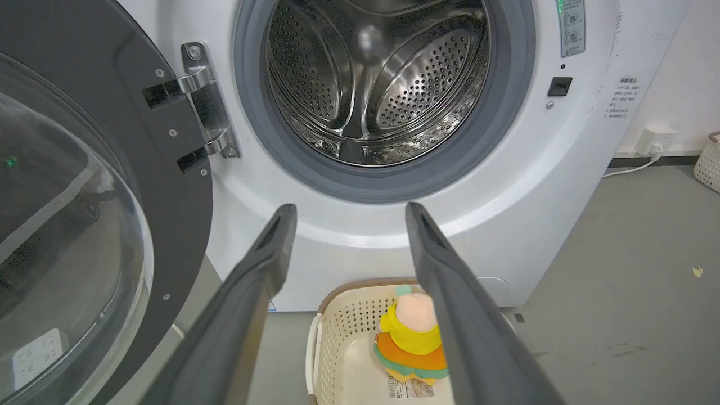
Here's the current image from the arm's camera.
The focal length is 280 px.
- Between pixel (286, 121) and pixel (392, 167), how much farther out is the latter?
A) 14.7cm B) 6.7cm
- B) 6.7cm
- i need the depth for pixel (496, 88)
A) 11.1cm B) 58.4cm C) 19.3cm D) 33.5cm
- D) 33.5cm
- Please report how much more distance separates the camera from pixel (297, 106) than from pixel (516, 268).
A) 13.7cm B) 23.2cm
- B) 23.2cm
- Estimate the camera's range to pixel (367, 192).
A) 41.5cm B) 195.1cm C) 19.2cm D) 90.0cm
- A) 41.5cm
- Camera-to-pixel (534, 181) range?
A) 22.8cm B) 13.8cm C) 37.5cm D) 61.8cm
- C) 37.5cm
